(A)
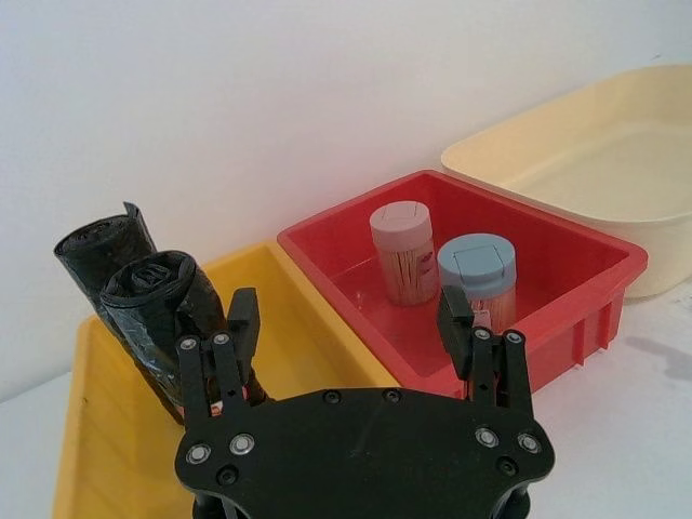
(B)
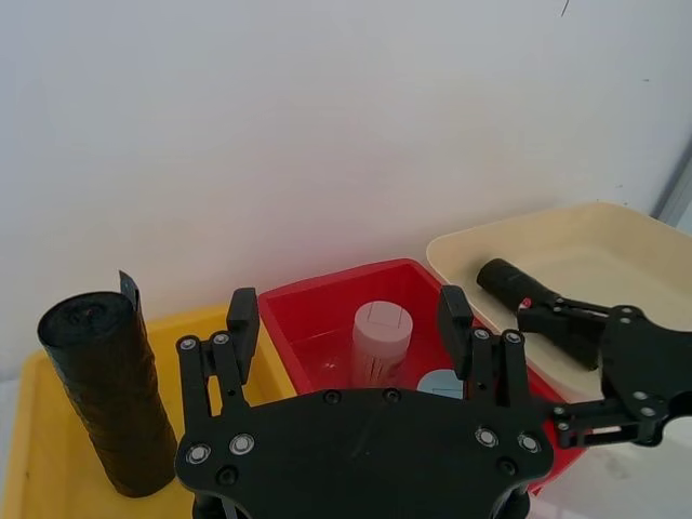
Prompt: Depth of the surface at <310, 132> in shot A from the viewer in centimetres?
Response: 42.2 cm.

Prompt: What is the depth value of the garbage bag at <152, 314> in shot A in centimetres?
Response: 17.2 cm.

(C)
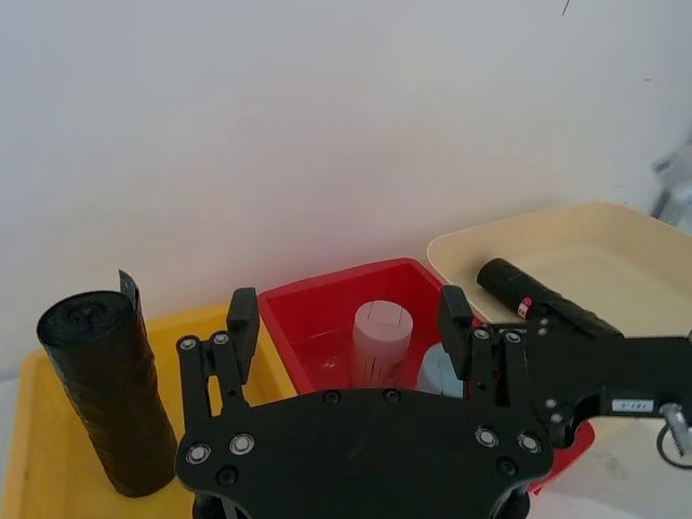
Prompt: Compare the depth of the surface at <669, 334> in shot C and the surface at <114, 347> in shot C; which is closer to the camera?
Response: The surface at <114, 347> in shot C.

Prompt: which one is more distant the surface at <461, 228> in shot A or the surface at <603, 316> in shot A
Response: The surface at <461, 228> in shot A.

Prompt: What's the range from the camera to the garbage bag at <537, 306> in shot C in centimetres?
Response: 44.3 cm.

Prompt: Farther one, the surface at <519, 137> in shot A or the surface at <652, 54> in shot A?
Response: The surface at <652, 54> in shot A.

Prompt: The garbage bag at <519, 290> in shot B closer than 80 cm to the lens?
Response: Yes.

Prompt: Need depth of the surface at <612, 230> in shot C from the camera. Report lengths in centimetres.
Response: 57.4 cm.

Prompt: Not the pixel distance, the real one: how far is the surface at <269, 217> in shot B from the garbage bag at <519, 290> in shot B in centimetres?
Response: 27.4 cm.

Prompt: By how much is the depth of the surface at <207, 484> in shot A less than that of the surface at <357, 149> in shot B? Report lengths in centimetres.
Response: 31.5 cm.

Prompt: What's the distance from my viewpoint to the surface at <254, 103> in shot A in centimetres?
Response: 38.8 cm.

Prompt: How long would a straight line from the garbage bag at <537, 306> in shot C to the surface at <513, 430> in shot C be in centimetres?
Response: 37.4 cm.

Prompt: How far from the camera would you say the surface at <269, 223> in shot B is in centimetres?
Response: 41.0 cm.

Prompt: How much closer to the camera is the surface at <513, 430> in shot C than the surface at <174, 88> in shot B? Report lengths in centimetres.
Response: 20.6 cm.

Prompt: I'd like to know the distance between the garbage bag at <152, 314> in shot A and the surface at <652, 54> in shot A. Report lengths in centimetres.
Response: 72.1 cm.

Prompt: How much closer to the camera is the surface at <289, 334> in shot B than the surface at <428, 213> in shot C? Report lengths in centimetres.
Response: 7.4 cm.

